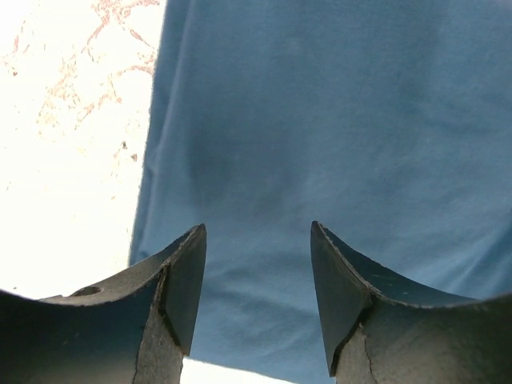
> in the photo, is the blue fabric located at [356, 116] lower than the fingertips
No.
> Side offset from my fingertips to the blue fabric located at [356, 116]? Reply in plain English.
The side offset from the fingertips to the blue fabric located at [356, 116] works out to 5.7 cm to the right.
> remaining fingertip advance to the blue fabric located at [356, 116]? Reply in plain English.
For the fingertips to be even with the blue fabric located at [356, 116], the arm must advance 6.8 cm.
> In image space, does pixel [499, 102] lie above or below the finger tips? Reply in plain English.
Pixel [499, 102] appears above the finger tips in the photo.
